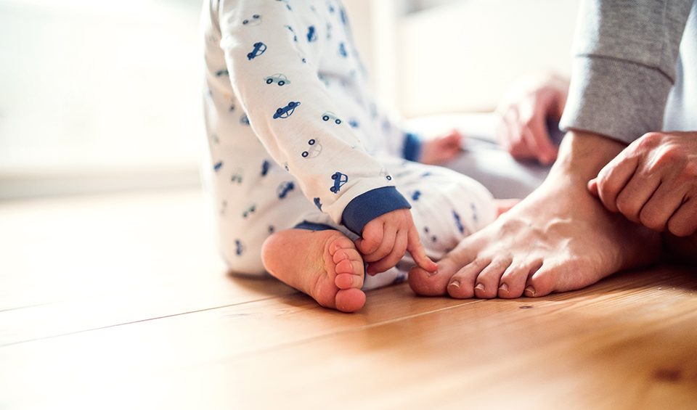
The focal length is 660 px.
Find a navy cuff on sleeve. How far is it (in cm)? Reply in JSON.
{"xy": [372, 207], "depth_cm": 53.4}
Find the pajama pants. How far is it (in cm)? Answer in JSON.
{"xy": [287, 207], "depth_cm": 66.7}
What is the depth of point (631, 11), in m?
0.61
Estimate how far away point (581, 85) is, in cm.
63.8
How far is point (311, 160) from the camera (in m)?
0.55
